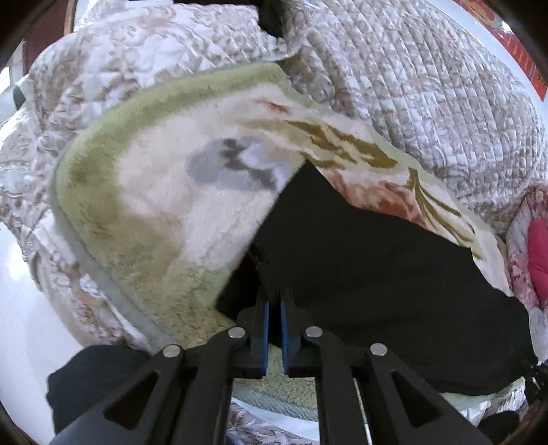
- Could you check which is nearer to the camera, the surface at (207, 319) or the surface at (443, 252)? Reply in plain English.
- Going with the surface at (207, 319).
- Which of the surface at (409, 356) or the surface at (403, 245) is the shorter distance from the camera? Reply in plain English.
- It looks like the surface at (409, 356) is nearer.
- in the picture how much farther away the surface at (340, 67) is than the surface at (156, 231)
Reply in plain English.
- Approximately 19.9 centimetres.
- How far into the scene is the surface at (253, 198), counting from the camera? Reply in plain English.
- 15.8 centimetres, roughly.
